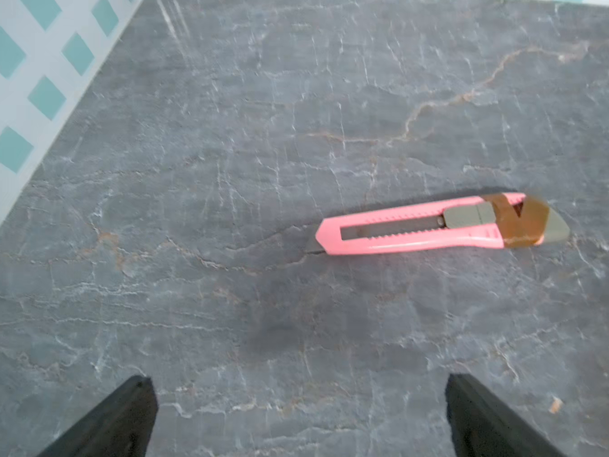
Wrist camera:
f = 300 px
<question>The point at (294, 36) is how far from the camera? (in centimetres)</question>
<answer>30</answer>
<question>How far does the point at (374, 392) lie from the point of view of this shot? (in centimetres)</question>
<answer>18</answer>
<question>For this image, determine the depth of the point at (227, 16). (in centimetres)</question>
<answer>31</answer>
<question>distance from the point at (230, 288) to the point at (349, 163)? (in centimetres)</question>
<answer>13</answer>
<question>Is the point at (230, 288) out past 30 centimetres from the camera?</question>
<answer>no</answer>
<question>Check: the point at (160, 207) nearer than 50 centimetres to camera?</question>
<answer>yes</answer>
